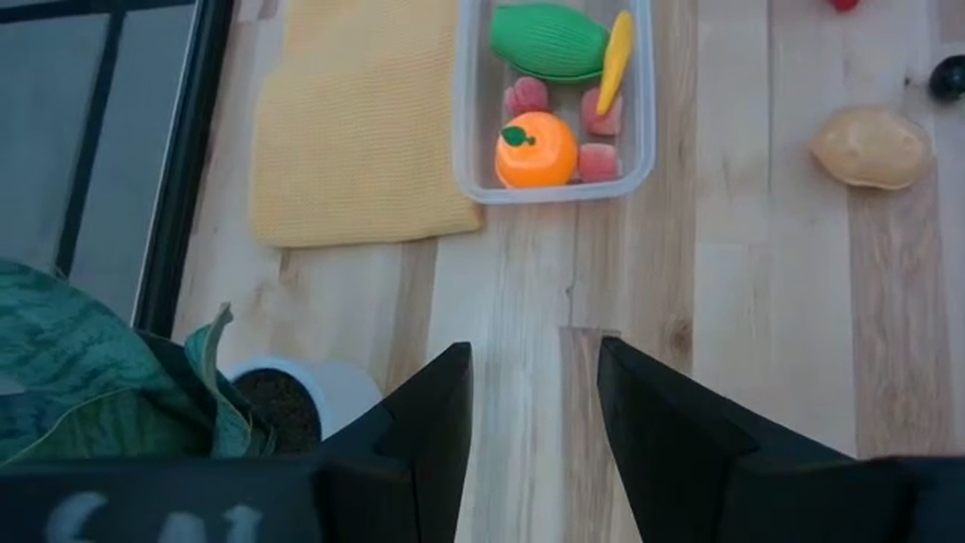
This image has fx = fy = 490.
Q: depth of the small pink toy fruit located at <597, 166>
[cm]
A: Depth: 31.6 centimeters.
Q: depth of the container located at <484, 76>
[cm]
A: Depth: 34.2 centimeters.
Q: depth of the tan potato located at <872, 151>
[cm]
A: Depth: 26.8 centimeters.
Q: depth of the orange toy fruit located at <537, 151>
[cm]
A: Depth: 30.0 centimeters.
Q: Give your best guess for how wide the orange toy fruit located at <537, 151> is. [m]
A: Around 0.050 meters, I'd say.
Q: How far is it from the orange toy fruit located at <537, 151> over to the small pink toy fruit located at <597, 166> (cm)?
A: I'd say 4.4 centimeters.
